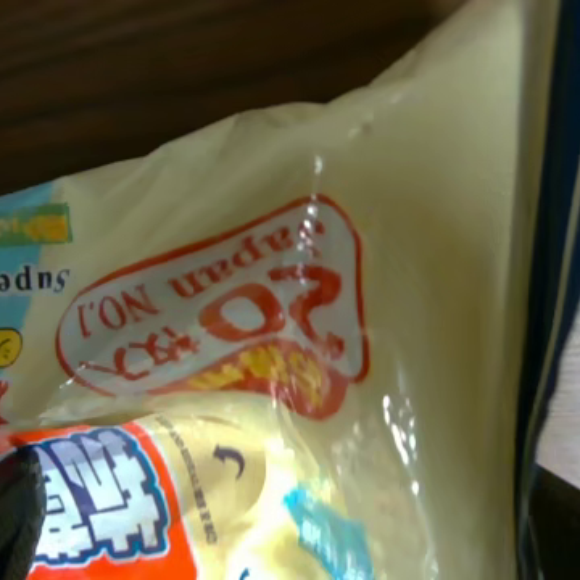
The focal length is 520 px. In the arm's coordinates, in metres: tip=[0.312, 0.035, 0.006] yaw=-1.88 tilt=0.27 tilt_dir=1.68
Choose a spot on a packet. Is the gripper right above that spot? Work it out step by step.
Packet: at (247, 319)
Where the gripper would land: (264, 479)
Error right in the image ≈ -0.003 m
Error up in the image ≈ 0.033 m
Image right, in the arm's axes = (cos(yaw), sin(yaw)) = (cos(-1.88), sin(-1.88)) = (-0.304, -0.953)
Image up, in the arm's axes = (-sin(yaw), cos(yaw)) = (0.953, -0.304)
Move = error right · image right + error up · image up = -0.003 · (-0.304, -0.953) + 0.033 · (0.953, -0.304) = (0.032, -0.007) m
Goal = tip + move = (0.312, 0.035) + (0.032, -0.007) = (0.344, 0.028) m
Distance to move = √(0.032² + (-0.007)²) = 0.033 m
Lined up (within 0.02 m)? 0.033 ≥ 0.02, so no
